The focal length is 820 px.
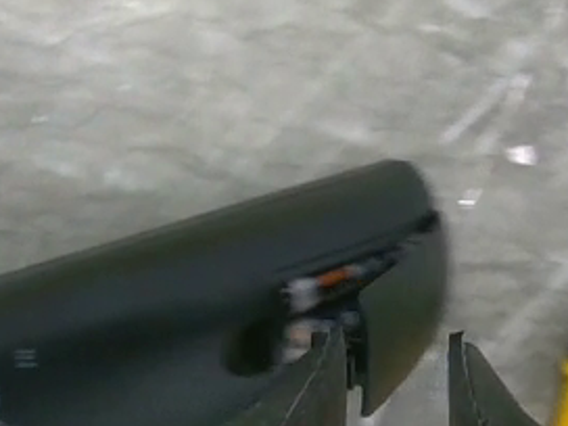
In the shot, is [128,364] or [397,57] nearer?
[128,364]

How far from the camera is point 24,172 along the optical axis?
20.7cm

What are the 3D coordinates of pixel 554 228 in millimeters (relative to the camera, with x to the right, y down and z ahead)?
(77, 4, 226)

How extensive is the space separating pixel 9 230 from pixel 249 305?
0.075m

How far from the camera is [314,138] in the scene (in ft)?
0.704

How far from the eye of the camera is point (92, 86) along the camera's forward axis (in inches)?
8.13

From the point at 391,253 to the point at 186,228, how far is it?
0.045 meters

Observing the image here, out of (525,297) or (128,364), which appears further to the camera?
(525,297)

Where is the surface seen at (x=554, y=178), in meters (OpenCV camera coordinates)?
(0.076, -0.010, 0.224)

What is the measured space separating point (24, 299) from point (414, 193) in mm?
87

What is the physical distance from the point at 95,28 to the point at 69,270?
76 millimetres

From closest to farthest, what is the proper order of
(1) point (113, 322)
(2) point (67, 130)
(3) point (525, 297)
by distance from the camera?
(1) point (113, 322) < (2) point (67, 130) < (3) point (525, 297)

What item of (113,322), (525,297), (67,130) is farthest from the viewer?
(525,297)

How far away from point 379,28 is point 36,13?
0.081 meters

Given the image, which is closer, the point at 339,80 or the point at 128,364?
the point at 128,364

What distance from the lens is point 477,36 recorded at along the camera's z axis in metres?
0.217

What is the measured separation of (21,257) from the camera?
0.687 ft

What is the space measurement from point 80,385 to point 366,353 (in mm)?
60

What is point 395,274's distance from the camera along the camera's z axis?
0.178m

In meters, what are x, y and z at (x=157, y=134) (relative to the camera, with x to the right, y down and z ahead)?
(-0.030, -0.019, 0.210)

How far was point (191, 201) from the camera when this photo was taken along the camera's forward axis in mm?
213

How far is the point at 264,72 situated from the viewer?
0.211 metres

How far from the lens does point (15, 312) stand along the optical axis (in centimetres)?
14.1
